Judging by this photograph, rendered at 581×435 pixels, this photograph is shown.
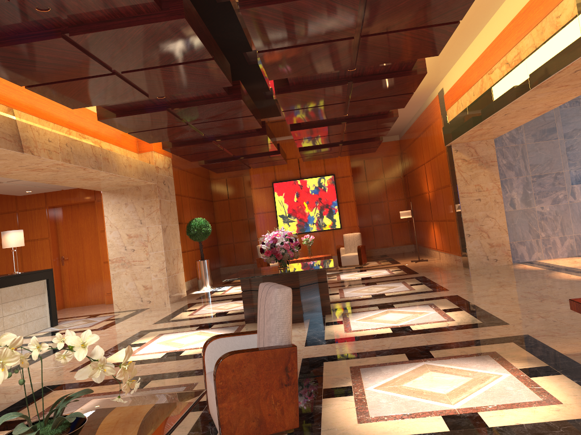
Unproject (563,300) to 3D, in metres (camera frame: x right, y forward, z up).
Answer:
(3.51, 6.47, -1.33)

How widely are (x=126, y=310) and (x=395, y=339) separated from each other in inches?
292

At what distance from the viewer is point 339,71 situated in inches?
267

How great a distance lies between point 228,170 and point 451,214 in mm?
6547

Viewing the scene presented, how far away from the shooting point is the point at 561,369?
155 inches

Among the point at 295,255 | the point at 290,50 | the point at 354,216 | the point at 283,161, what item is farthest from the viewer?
the point at 354,216

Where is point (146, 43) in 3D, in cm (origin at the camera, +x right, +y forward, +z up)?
(-138, 481, 147)

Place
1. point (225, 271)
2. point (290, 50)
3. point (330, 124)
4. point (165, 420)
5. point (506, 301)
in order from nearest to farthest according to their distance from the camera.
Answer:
point (165, 420), point (290, 50), point (506, 301), point (330, 124), point (225, 271)

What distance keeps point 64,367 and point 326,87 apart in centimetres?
503

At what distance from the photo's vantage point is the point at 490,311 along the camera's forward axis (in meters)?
6.34

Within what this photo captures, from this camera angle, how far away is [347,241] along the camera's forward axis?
15.2 meters

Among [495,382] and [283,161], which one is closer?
[495,382]

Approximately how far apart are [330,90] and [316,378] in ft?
14.1

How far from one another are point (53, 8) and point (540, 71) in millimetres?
5358

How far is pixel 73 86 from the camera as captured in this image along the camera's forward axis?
5779mm

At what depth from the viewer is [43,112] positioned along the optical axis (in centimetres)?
770

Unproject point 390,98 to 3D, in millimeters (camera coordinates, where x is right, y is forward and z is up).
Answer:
(1651, 8338, 1638)

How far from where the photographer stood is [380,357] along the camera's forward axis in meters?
4.92

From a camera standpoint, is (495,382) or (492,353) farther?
(492,353)

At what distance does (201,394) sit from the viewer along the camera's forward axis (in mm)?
2843

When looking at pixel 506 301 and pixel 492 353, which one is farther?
pixel 506 301

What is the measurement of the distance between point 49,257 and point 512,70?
1151 centimetres

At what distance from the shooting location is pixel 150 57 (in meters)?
5.17
